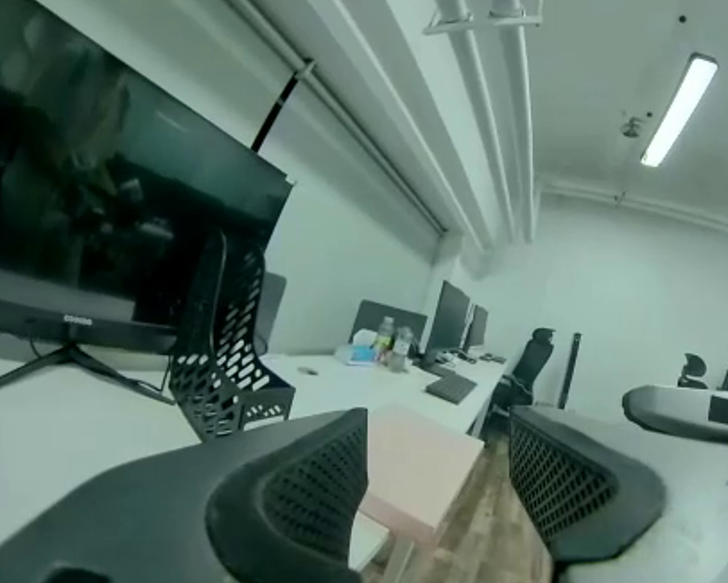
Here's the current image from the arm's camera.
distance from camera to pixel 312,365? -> Looks like 920mm.
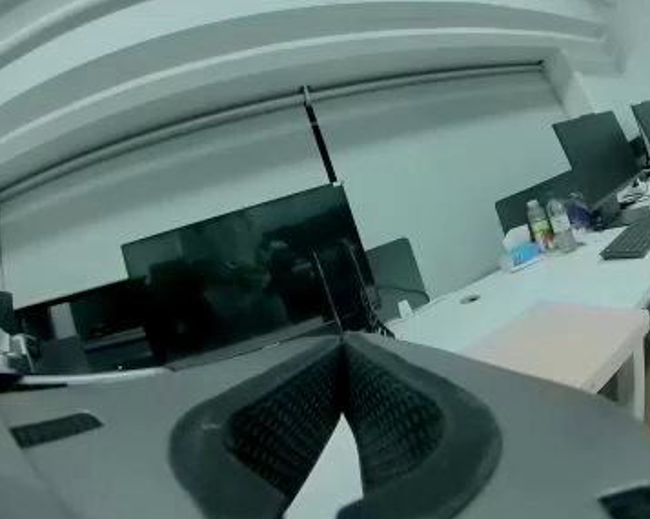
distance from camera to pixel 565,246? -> Looks like 757mm.
